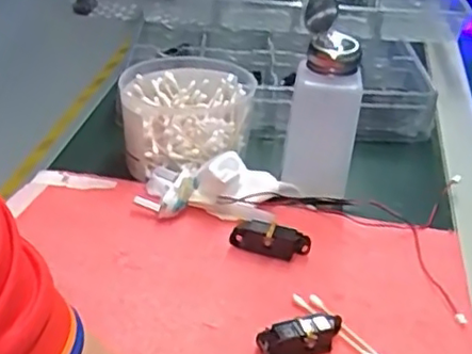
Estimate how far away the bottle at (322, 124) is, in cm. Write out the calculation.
Edge pixels: (338, 31), (310, 195)
Physical span ≈ 13.3 cm
Span in pixels = √((338 − 310)² + (195 − 31)²) = 166 px
Focal length ≈ 660 px
Distance from the camera = focal length × physical span ÷ span in pixels = 660 × 13.3 ÷ 166 = 52.9 cm
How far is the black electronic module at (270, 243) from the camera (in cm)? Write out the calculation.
Edge pixels: (232, 231), (309, 250)
Physical span ≈ 5.9 cm
Span in pixels = √((309 − 232)² + (250 − 231)²) = 79 px
Distance from the camera = focal length × physical span ÷ span in pixels = 660 × 5.9 ÷ 79 = 49.3 cm
